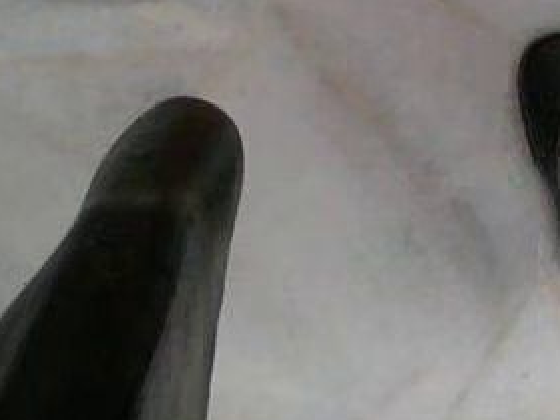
Input: What's the depth to the point at (161, 284)?
Output: I'd estimate 6.9 cm.
Input: Which is at a greater distance from the camera, the point at (143, 286) or the point at (1, 254)?
Output: The point at (1, 254) sits farther back.
Input: How far away from the viewer does the point at (544, 53) sit?
Output: Approximately 58.1 cm.
Input: What is the depth value of the point at (496, 244)?
Output: Roughly 62.9 cm from the viewpoint.
Input: In three-dimensional space, how far apart are the point at (143, 286) and the point at (496, 244)?
Output: Just about 59.0 cm.
Input: Let me know the depth of the point at (284, 123).
Output: Around 63.4 cm.
